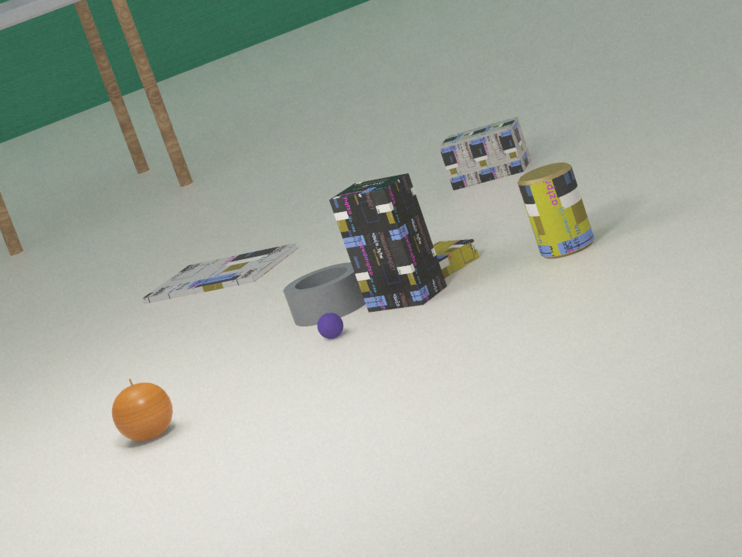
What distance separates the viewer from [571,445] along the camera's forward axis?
1879 mm

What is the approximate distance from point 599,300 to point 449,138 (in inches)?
35.57

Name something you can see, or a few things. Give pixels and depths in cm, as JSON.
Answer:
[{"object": "book", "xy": [220, 273], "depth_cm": 307.6}]

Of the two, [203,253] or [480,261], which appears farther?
[203,253]

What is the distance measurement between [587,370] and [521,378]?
8.3 centimetres

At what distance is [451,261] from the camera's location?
263.9 cm

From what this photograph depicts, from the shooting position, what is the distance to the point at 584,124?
10.751 feet

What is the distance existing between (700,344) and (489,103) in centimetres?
178.5

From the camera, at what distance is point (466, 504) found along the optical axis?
182.5cm

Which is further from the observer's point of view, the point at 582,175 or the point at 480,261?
the point at 582,175

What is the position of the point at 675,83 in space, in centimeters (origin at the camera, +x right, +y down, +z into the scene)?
(52.6, -33.6, 335.1)

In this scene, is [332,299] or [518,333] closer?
[518,333]

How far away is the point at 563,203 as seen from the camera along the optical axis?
2.511 m

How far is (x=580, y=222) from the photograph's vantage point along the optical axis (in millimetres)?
2524

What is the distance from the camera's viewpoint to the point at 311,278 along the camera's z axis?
106.01 inches

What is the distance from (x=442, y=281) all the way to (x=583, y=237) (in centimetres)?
19.7

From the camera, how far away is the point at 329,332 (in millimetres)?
2511

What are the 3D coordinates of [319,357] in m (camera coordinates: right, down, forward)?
(-0.066, 0.100, 2.468)
